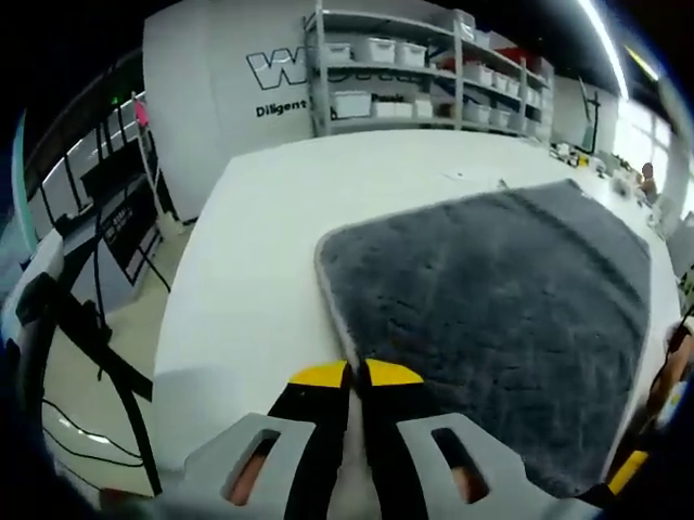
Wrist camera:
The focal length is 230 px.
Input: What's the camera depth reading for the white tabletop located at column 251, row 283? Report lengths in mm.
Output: 195 mm
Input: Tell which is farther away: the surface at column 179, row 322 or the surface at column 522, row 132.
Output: the surface at column 522, row 132
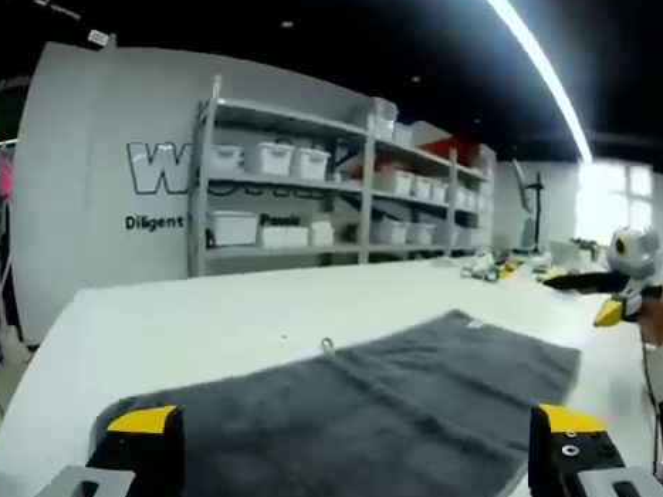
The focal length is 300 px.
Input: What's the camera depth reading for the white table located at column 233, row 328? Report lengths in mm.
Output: 547 mm
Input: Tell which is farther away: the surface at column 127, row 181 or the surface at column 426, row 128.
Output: the surface at column 426, row 128
